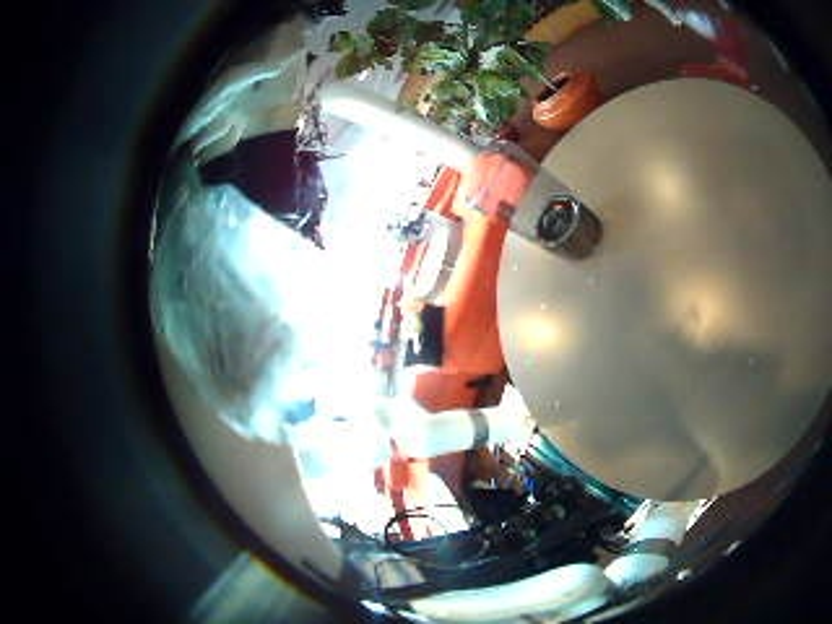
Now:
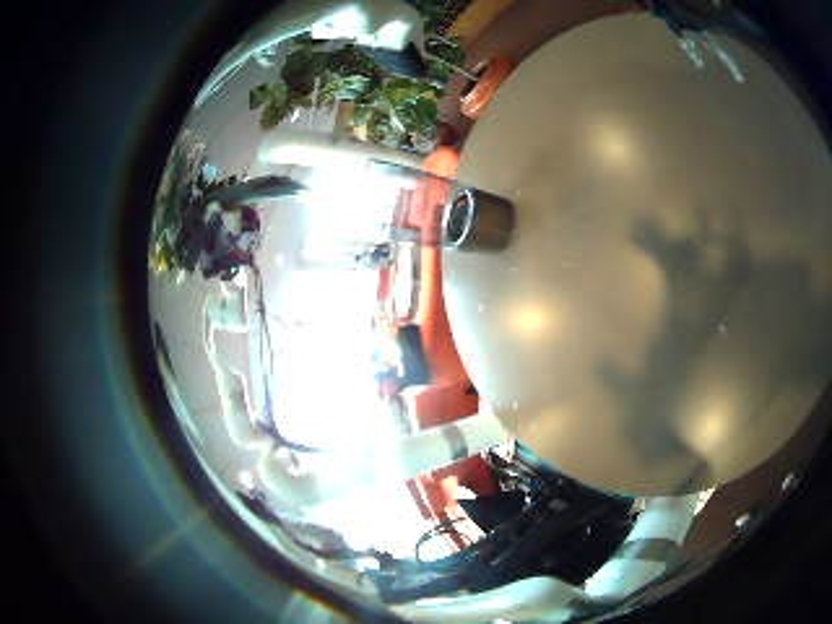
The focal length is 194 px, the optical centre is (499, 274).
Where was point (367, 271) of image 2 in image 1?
[395, 243]
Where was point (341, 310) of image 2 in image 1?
[360, 272]
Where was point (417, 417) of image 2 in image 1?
[413, 396]
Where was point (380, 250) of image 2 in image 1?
[412, 227]
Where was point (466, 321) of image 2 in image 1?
[520, 315]
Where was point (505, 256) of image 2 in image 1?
[584, 266]
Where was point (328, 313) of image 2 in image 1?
[347, 271]
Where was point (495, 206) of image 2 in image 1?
[591, 220]
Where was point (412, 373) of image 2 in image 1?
[425, 351]
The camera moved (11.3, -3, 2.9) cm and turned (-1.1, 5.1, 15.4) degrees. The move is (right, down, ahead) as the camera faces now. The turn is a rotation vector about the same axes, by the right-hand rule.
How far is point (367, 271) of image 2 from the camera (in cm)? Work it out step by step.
Same point in image 1: (395, 243)
Lens distortion: too large to triangulate
Depth by eye ≈ 457.7 cm
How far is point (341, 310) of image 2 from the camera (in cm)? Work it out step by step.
Same point in image 1: (360, 272)
Lens distortion: too large to triangulate
Depth by eye ≈ 416.9 cm
